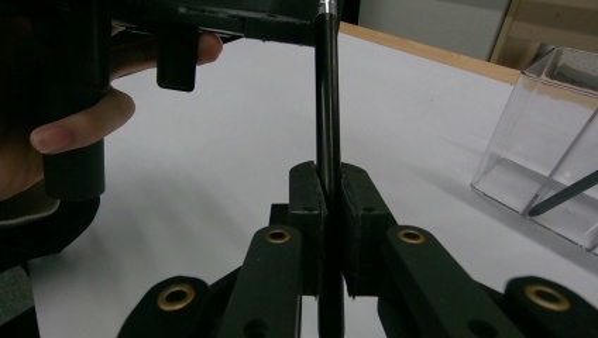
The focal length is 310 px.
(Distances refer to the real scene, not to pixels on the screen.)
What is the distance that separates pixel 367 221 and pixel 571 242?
22.9cm

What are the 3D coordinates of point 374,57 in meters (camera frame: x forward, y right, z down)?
(0.459, 0.115, -0.170)

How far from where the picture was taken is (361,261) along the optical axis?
0.237 ft

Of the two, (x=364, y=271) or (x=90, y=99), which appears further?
(x=90, y=99)

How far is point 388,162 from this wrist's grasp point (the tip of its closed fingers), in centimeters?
18.7

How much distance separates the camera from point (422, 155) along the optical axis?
0.288 metres

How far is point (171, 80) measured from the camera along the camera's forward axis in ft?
0.567

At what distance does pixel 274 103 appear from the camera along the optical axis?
37.4cm

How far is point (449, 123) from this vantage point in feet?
1.059

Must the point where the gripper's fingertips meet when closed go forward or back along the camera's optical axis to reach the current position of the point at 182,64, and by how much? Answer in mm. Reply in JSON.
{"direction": "forward", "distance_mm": 59}

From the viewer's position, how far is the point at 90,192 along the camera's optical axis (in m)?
0.170

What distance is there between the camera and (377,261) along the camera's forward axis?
0.238 feet

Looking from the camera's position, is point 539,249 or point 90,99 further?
point 539,249

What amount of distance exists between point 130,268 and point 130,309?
0.031 meters

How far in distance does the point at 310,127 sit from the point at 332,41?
0.800 ft

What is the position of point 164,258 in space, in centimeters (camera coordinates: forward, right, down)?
(22.1, -9.7, 6.4)

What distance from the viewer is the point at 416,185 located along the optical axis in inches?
10.24

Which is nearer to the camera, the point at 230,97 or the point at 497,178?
the point at 497,178

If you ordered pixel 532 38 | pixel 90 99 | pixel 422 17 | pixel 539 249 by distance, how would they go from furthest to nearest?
pixel 422 17, pixel 532 38, pixel 539 249, pixel 90 99

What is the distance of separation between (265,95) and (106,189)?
0.209 metres

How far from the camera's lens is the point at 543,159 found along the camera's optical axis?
198 mm

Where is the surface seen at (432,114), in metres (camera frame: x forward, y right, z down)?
(0.337, 0.148, -0.061)

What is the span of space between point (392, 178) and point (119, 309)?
22.7cm

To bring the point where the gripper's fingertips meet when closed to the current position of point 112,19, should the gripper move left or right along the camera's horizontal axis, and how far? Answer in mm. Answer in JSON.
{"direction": "left", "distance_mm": 91}

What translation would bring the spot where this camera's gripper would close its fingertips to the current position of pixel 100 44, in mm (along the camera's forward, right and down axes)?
(19, -94, -63)

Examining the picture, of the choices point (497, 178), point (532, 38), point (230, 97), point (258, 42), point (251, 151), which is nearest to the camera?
point (497, 178)

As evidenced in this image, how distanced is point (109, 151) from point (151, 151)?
0.153 feet
